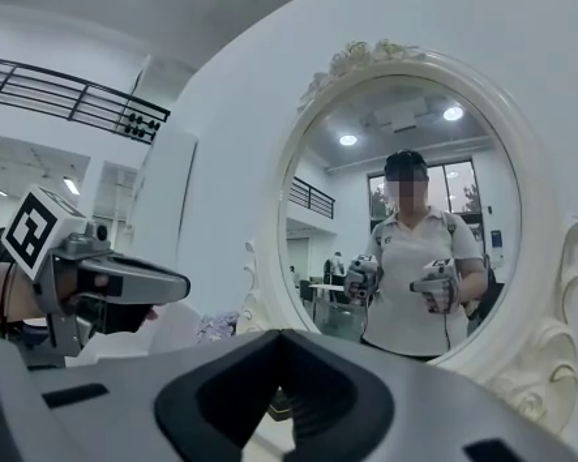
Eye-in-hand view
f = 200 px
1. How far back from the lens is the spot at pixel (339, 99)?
16 inches
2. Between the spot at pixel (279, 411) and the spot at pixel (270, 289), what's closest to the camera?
the spot at pixel (279, 411)
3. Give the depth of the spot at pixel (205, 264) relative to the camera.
29 inches
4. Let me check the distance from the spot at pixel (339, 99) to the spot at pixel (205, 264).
28 inches
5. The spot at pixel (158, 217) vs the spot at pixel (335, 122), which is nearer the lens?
the spot at pixel (335, 122)
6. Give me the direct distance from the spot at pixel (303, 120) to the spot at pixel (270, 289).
16 inches
